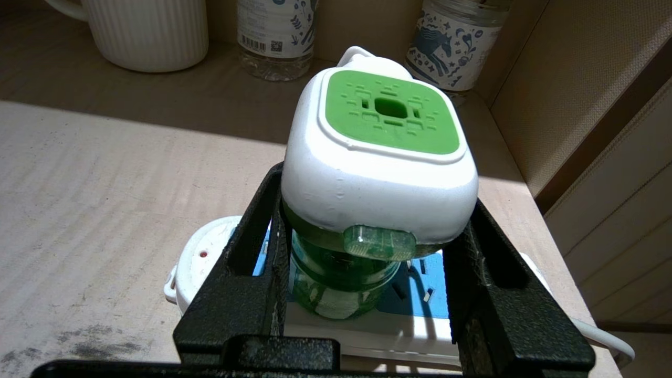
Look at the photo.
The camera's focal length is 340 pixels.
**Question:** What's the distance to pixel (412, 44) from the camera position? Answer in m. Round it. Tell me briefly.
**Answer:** From the lens, pixel (412, 44) is about 0.30 m away.

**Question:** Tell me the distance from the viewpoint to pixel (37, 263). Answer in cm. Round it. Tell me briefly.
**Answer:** The estimated depth of pixel (37, 263) from the camera is 16 cm.

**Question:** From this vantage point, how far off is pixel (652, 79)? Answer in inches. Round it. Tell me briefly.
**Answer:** The estimated depth of pixel (652, 79) from the camera is 7 in.

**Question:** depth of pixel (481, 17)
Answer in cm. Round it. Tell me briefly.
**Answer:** The distance between the lens and pixel (481, 17) is 26 cm.

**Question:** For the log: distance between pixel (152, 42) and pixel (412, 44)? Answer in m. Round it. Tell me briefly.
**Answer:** distance from pixel (152, 42) to pixel (412, 44) is roughly 0.22 m

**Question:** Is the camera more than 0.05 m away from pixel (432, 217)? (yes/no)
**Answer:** yes

